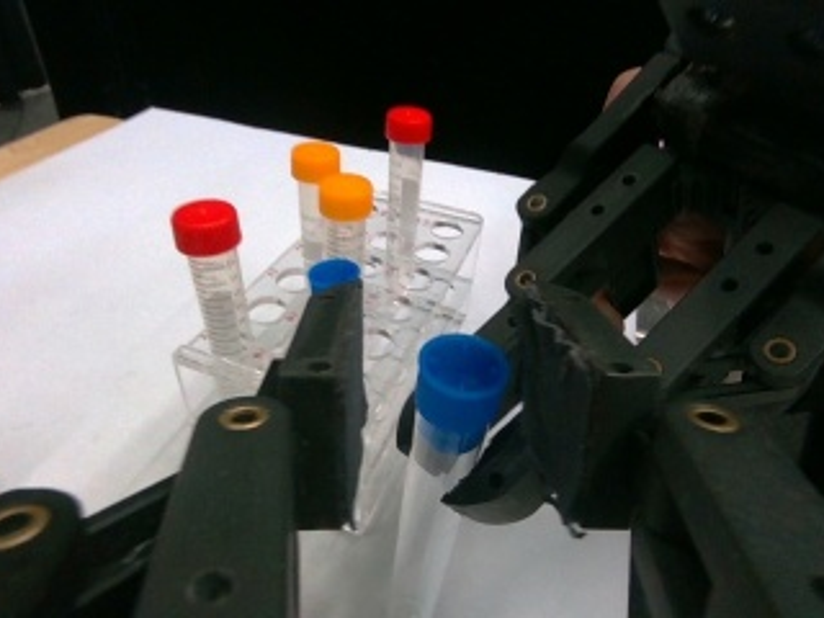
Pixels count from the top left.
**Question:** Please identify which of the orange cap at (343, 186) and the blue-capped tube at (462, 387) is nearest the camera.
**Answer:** The blue-capped tube

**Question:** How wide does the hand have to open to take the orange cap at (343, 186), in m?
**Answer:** 0.019 metres

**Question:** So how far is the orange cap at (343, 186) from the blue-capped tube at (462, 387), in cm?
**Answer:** 13.2 centimetres

